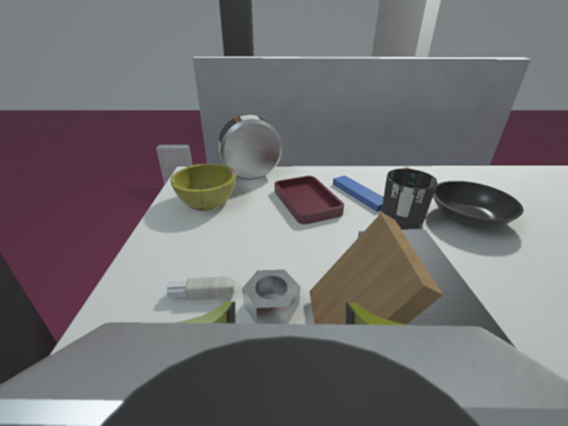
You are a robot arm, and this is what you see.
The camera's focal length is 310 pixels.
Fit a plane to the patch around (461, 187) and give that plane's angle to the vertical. ~30 deg
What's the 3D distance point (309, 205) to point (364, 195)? ~7 cm
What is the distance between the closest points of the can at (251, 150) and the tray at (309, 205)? ~3 cm
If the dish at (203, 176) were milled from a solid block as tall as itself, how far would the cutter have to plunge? ~3 cm
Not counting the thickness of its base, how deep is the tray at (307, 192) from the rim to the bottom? ~1 cm
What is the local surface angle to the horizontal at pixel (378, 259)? ~58 deg
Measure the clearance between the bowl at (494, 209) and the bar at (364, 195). ~5 cm
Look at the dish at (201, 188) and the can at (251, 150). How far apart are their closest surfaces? ~1 cm
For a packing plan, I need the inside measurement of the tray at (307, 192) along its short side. ~5 cm
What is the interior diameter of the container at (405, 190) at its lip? ~5 cm
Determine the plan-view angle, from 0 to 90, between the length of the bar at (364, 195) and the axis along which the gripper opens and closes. ~58 deg
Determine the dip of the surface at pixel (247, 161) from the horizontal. ~90 deg
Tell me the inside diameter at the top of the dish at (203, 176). ~7 cm
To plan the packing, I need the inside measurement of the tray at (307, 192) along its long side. ~8 cm
